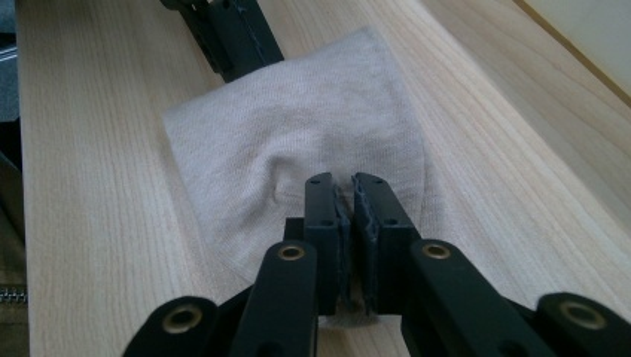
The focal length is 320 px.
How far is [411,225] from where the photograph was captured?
0.066 m

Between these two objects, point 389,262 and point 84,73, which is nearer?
point 389,262

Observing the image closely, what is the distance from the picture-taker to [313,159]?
0.091 m

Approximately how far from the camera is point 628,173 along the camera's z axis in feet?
0.407

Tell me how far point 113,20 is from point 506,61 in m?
0.200

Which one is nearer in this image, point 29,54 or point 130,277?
point 130,277

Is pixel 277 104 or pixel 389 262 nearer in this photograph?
pixel 389 262

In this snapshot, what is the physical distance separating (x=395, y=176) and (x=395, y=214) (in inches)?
1.15

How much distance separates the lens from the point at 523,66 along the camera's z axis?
148mm

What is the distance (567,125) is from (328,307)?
0.132 m

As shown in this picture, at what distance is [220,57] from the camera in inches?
4.76

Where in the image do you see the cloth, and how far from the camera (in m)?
[298,127], 0.092 m

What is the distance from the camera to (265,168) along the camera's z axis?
92 millimetres

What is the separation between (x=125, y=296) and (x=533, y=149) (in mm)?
164

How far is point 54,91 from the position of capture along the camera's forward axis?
0.152m

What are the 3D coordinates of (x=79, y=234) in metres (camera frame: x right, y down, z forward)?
(-0.089, 0.021, 0.122)

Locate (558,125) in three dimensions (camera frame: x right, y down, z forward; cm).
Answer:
(10.2, -2.2, 13.4)

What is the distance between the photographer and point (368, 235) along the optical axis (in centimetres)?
7.0
